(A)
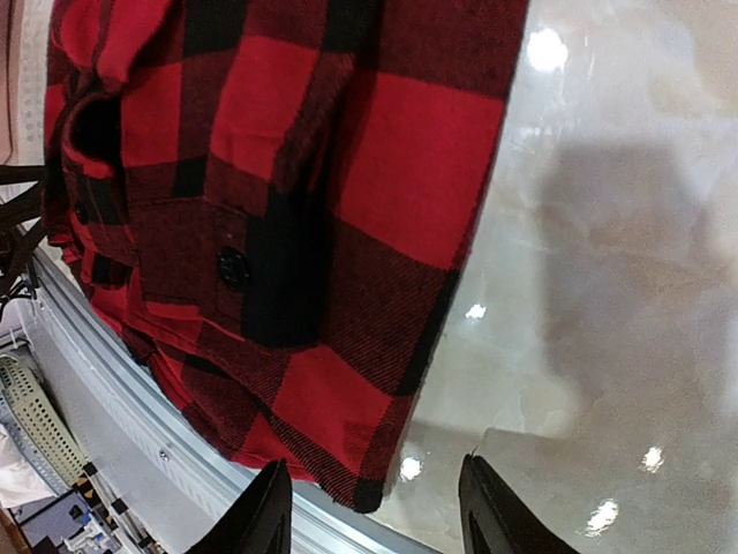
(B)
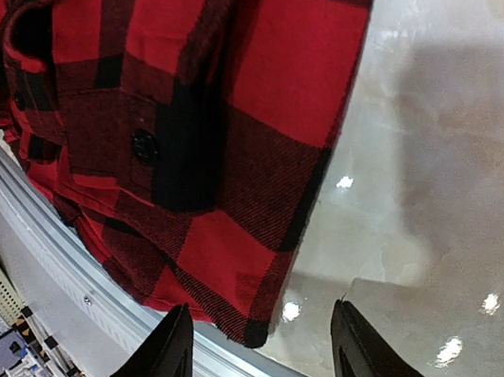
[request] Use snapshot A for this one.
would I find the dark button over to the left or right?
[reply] left
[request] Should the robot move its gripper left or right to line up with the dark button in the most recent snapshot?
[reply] left
